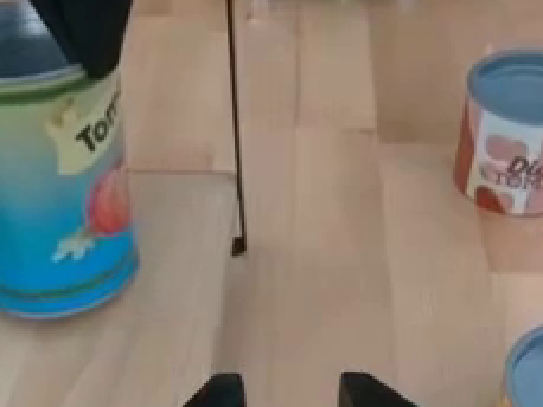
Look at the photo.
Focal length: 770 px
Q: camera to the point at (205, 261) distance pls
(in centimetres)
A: Roughly 31.6 cm.
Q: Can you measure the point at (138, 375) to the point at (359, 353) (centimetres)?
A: Roughly 10.8 cm.
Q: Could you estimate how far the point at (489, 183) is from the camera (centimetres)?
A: Roughly 39.6 cm.
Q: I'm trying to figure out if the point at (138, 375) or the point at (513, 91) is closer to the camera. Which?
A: The point at (138, 375).
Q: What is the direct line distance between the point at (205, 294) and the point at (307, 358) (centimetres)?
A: Roughly 6.2 cm.
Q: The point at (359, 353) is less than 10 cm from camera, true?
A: No.
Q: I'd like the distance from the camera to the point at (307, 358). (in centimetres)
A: Roughly 33.6 cm.
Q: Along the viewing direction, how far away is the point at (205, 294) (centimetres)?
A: Roughly 30.3 cm.
